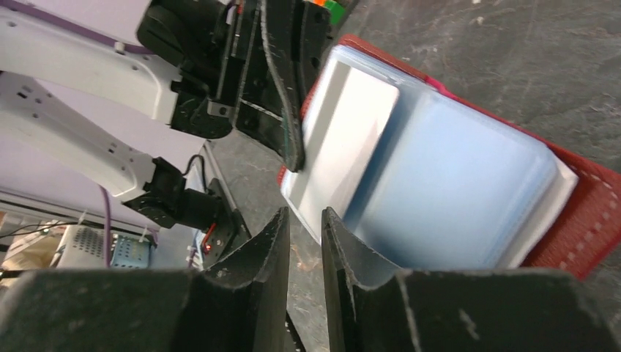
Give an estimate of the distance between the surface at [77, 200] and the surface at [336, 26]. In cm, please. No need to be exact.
About 72 centimeters.
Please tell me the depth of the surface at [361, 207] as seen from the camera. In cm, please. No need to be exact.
Looks like 14 centimeters.
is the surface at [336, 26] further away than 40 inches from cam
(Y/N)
N.
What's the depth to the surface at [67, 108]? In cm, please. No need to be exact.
38 centimeters, roughly.
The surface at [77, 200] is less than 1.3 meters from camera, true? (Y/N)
Y.
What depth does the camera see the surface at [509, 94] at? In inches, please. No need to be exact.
The depth is 9 inches.
